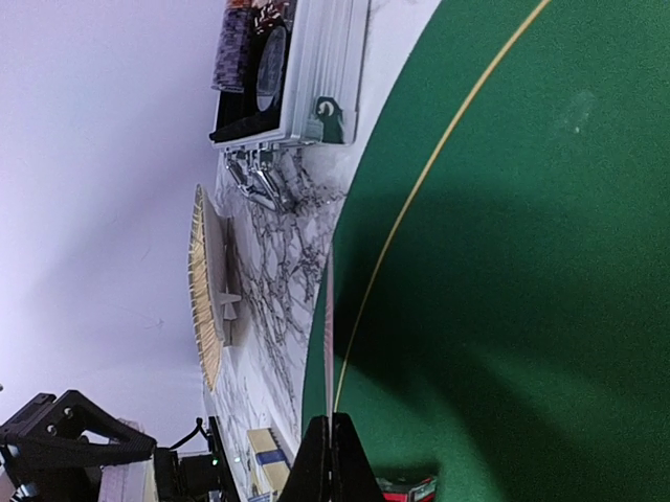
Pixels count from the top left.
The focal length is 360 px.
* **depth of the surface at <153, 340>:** 0.58 m
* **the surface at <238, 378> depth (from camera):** 0.36 m
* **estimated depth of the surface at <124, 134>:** 0.44 m
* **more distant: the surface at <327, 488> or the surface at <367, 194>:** The surface at <367, 194>
